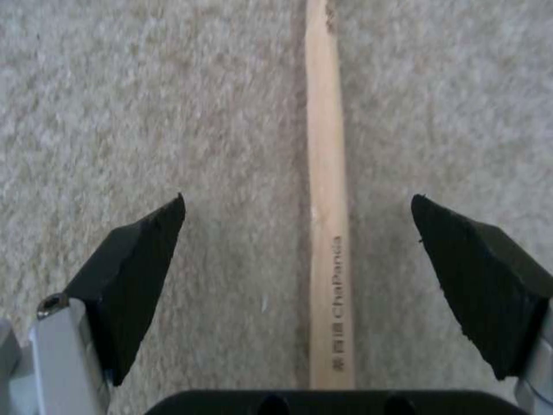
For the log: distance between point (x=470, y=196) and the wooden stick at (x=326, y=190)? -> 6.9 centimetres
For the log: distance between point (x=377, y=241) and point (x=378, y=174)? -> 2.3 centimetres
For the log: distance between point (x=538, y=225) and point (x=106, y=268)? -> 16.9 centimetres
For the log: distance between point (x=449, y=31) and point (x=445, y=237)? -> 9.3 centimetres
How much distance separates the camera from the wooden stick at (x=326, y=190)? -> 11.4 centimetres
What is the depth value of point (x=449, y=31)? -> 14.5 centimetres
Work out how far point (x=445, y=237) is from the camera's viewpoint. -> 10.1 centimetres
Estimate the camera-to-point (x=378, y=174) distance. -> 12.9 centimetres
